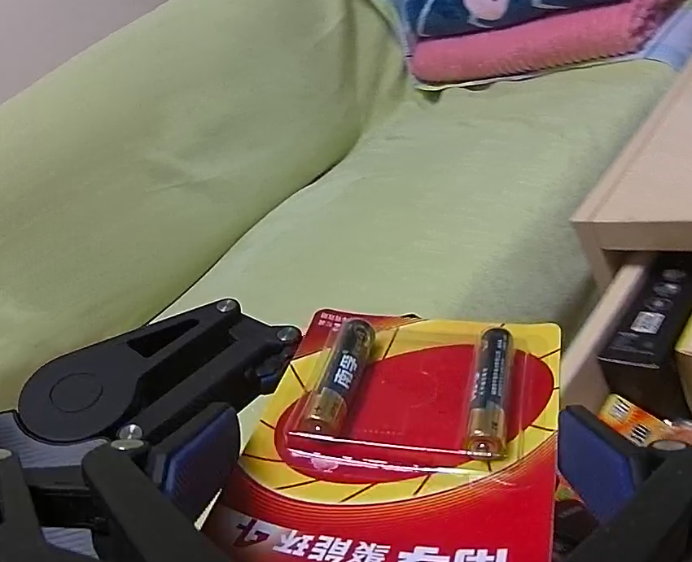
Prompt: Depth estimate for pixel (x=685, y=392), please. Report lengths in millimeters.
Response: approx. 331 millimeters

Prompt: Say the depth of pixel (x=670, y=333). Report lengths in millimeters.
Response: approx. 326 millimeters

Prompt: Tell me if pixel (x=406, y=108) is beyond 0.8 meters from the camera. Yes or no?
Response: yes

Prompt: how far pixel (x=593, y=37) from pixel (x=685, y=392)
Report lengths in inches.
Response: approx. 26.0 inches

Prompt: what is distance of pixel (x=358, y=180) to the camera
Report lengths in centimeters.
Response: approx. 90.5 centimeters

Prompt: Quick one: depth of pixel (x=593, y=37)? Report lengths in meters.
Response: approx. 0.803 meters

